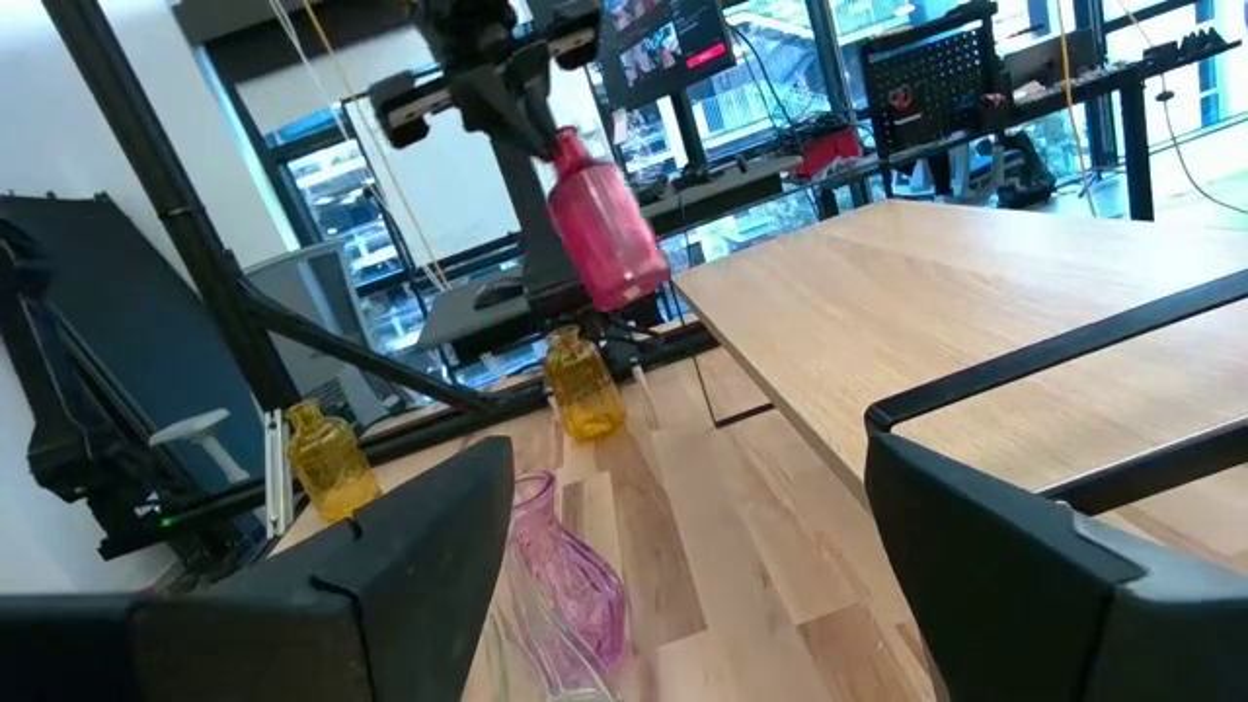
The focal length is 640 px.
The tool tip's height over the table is 20.7 centimetres.
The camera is 26.0 centimetres above the table.
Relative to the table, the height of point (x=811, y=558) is 0.0 centimetres.
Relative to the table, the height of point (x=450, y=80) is 33.5 centimetres.
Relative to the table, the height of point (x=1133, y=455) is 15.3 centimetres.
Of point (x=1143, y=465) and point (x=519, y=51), point (x=1143, y=465) is lower.
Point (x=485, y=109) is 31.0 centimetres above the table.
